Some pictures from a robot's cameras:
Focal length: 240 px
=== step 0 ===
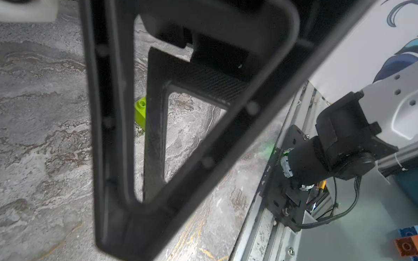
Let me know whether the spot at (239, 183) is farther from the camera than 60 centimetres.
no

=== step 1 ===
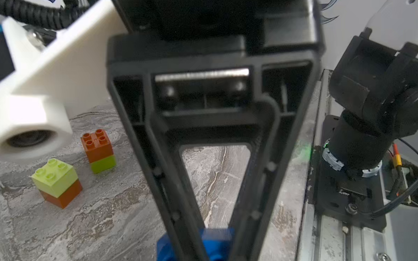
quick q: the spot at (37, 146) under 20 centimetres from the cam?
yes

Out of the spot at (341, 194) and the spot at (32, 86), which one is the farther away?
the spot at (341, 194)

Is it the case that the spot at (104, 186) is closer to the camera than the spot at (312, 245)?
no

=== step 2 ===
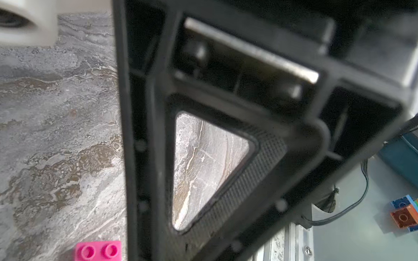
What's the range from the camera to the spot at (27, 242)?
15.4 centimetres

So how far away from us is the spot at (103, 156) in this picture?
22.1 centimetres

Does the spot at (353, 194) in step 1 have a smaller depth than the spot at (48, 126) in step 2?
no

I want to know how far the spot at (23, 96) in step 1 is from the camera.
8.8 centimetres

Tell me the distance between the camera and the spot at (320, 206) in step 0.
41.1 centimetres

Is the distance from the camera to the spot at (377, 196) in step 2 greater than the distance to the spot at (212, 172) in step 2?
yes

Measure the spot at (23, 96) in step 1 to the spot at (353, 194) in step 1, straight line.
32.8 centimetres

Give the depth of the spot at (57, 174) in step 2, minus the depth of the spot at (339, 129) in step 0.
-13.2 centimetres

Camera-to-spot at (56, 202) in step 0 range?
20.4 centimetres

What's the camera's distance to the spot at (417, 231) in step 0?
49.9 centimetres

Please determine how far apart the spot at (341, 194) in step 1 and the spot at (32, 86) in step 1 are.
31.6 centimetres

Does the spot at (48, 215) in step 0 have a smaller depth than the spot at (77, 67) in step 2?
yes

